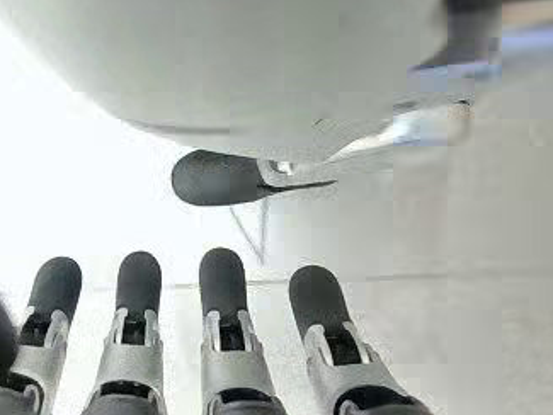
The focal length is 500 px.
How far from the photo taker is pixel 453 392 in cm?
44.8

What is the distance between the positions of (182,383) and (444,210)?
28.2 centimetres

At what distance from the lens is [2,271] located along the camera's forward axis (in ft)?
1.79

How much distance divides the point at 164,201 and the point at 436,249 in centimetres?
24.8

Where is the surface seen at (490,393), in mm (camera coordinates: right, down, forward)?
(165, 149, 443)

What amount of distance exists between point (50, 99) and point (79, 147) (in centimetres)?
6.5

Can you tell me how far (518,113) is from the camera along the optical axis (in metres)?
0.45

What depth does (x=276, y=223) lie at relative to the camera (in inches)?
19.17

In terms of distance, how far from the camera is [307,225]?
48.1 centimetres

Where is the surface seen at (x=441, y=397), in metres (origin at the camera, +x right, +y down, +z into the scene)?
(0.132, 0.157, 0.448)

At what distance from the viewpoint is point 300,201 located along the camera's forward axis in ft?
1.58

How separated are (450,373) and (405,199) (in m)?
0.15

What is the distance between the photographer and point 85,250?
1.745 ft

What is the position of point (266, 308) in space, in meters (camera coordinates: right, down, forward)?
(-0.008, 0.095, 0.484)

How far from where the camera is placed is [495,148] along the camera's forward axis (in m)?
0.45

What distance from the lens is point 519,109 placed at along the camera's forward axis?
0.45 metres

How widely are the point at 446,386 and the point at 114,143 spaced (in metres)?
0.38

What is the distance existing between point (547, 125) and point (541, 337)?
15.7cm
